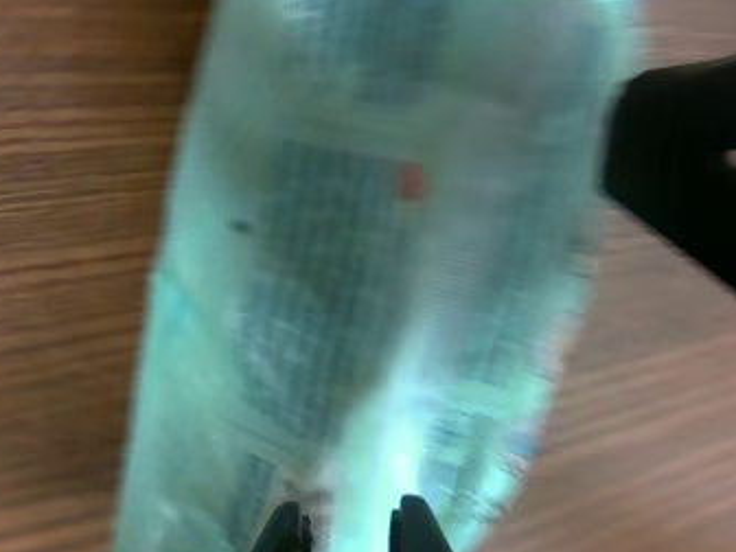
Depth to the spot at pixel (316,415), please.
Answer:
~104mm
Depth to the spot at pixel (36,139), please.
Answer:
~99mm
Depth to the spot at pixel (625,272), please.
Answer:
~172mm
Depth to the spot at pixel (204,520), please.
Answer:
~104mm
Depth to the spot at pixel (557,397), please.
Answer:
~175mm
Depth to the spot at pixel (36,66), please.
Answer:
~96mm
